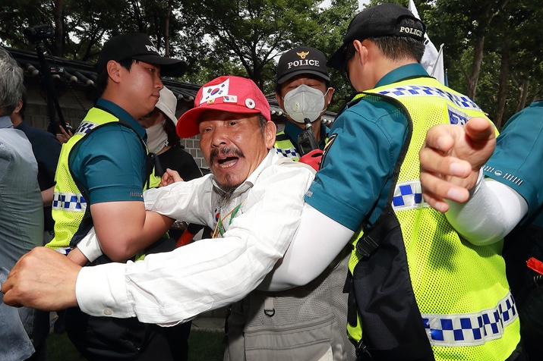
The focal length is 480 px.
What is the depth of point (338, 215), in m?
0.955
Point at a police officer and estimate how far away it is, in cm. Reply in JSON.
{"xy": [408, 246], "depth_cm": 98.3}
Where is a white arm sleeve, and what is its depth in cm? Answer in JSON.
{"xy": [307, 251], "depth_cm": 96.7}
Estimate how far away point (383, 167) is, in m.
0.989
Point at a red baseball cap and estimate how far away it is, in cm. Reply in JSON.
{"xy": [223, 102], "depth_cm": 118.9}
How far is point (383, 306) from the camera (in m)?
0.985
